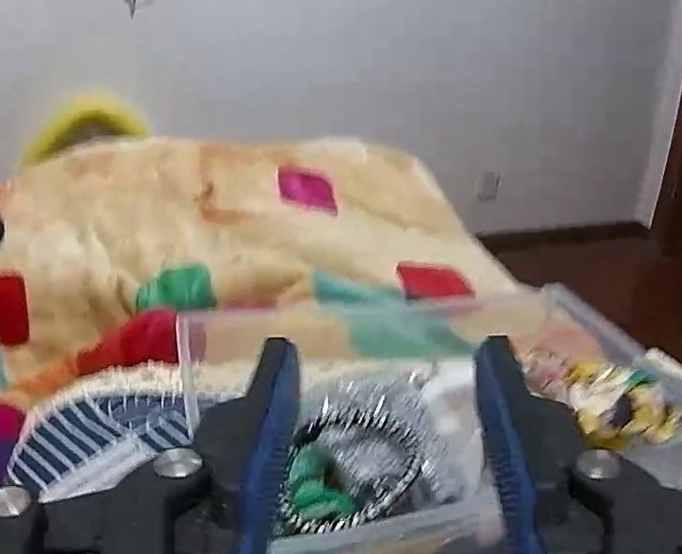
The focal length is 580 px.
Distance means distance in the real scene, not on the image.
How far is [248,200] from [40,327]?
318 millimetres

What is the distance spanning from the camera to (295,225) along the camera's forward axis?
71.8cm

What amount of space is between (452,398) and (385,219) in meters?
0.57

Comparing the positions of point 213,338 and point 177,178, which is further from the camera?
point 177,178

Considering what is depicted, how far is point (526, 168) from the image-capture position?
196.7 centimetres

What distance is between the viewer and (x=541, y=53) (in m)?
1.76

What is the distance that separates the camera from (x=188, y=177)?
774 mm

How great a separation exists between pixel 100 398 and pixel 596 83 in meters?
2.04

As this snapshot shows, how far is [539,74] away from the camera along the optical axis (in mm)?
1794

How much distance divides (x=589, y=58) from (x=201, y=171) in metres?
1.63

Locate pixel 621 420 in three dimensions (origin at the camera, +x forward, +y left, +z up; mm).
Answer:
(228, -120, -66)

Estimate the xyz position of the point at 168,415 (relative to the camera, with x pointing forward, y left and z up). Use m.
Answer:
(0.336, 0.105, -0.085)

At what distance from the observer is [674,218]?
2084mm

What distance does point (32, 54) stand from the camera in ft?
4.12

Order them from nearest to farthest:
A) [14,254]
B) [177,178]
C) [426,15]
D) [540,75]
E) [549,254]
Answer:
[14,254] → [177,178] → [426,15] → [540,75] → [549,254]

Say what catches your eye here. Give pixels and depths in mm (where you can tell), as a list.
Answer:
- yellow patterned scrunchie (625, 395): 230 mm
- fluffy multicoloured blanket (220, 221): 718 mm
- black-and-white striped scrunchie (380, 438): 237 mm
- clear plastic box (616, 344)

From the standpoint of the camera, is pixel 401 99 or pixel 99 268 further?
pixel 401 99

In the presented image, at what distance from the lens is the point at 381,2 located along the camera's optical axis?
1505mm
